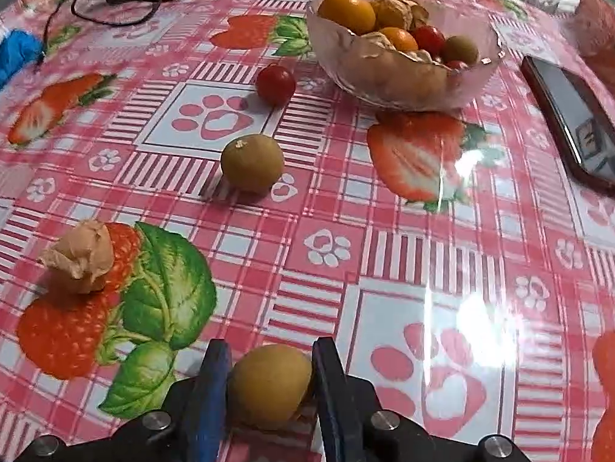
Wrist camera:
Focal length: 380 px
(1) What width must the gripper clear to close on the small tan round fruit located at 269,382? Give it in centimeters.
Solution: I'd say 2.2cm.
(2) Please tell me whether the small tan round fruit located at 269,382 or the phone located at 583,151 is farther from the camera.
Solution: The phone is further.
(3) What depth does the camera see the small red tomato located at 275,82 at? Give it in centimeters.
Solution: It's 19.1cm away.
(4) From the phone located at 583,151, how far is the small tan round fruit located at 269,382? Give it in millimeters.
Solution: That's roughly 238mm.
